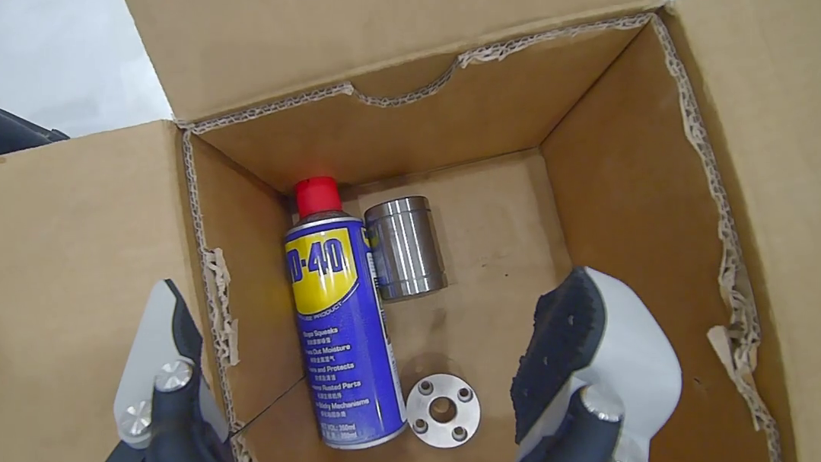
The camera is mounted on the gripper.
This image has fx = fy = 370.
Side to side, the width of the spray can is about 0.06 m.
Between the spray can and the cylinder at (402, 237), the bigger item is the spray can.
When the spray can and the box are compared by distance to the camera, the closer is the box.
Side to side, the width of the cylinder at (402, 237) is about 0.05 m.
